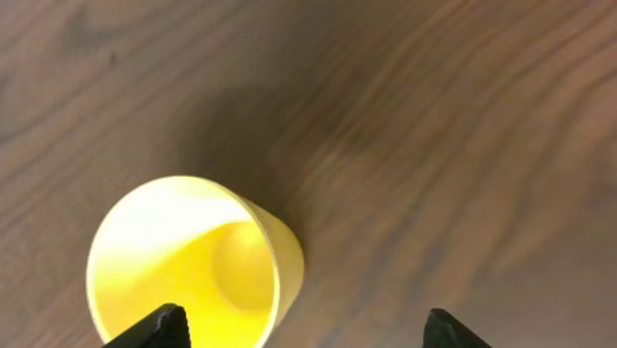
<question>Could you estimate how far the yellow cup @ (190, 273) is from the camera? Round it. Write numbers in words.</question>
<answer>twenty-two centimetres</answer>
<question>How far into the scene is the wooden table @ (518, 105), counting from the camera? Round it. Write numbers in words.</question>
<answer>twenty-two centimetres</answer>
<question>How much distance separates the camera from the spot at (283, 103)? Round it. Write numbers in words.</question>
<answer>twenty-five centimetres</answer>
